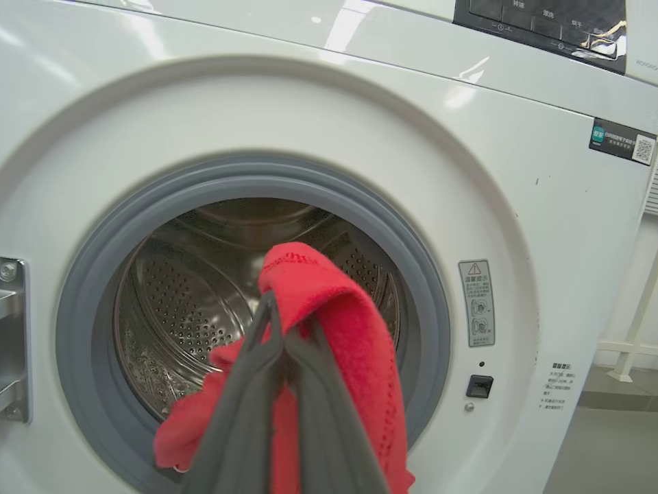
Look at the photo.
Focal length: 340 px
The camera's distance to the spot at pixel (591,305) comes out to 31.0 cm.
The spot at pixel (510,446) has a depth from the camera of 32.4 cm.
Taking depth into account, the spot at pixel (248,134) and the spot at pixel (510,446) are 35.7 cm apart.
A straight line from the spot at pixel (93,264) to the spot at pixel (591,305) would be 40.9 cm long.
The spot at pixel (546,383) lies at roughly 31.7 cm from the camera.
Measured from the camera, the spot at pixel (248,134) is 23.4 cm away.
